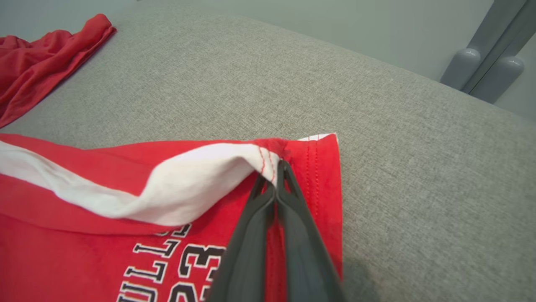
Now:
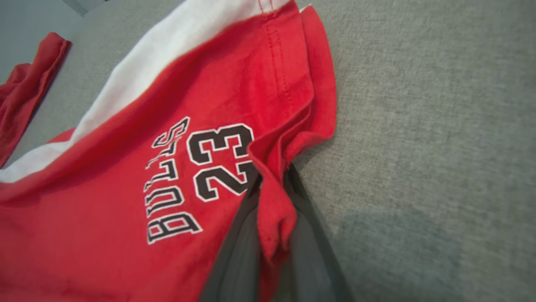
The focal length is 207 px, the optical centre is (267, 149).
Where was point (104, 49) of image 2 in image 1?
[144, 60]
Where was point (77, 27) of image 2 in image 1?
[127, 15]
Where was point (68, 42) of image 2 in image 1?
[113, 29]
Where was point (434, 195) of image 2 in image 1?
out of view
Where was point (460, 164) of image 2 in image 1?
out of view
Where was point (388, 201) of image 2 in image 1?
out of view
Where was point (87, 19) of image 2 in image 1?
[139, 13]
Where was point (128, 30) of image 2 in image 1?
[172, 53]
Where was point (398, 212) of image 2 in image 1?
out of view
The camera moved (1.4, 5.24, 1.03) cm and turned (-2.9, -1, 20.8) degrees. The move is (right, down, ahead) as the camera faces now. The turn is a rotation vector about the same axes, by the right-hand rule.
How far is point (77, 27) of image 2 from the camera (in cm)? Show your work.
Same point in image 1: (127, 15)
Lens distortion: too large to triangulate
Depth by eye ≈ 30.5 cm
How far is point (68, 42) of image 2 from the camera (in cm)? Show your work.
Same point in image 1: (113, 29)
Lens distortion: too large to triangulate
Depth by eye ≈ 28.0 cm
